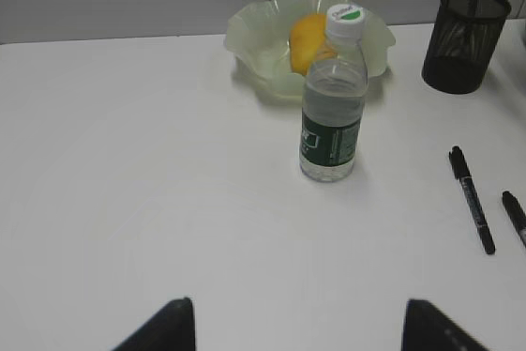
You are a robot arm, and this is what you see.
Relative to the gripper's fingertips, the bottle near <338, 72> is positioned 1.5 inches to the right, 1.7 inches up and 12.4 inches forward.
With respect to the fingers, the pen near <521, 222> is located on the right.
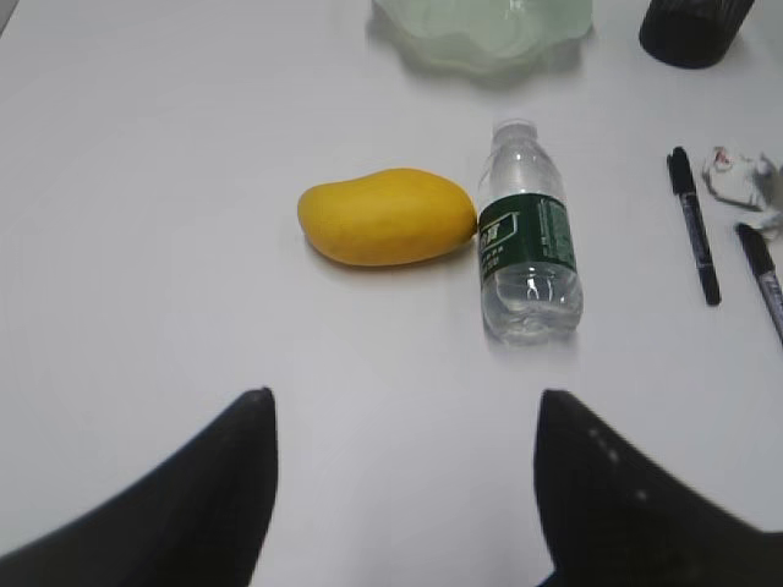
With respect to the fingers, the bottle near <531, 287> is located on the right.
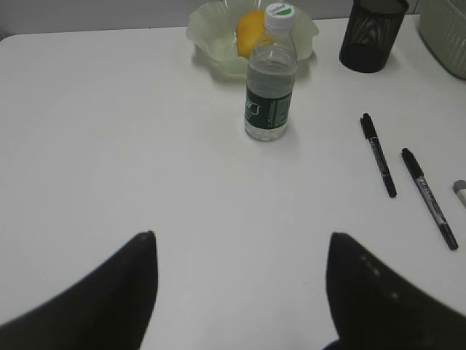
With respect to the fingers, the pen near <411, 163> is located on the right.
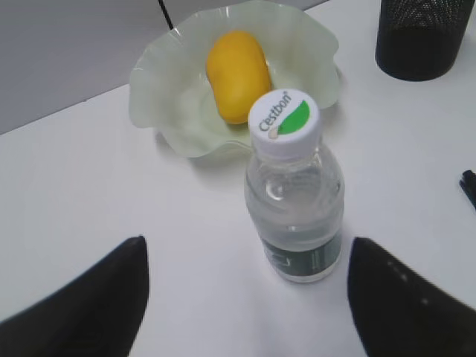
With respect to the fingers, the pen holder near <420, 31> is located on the right.
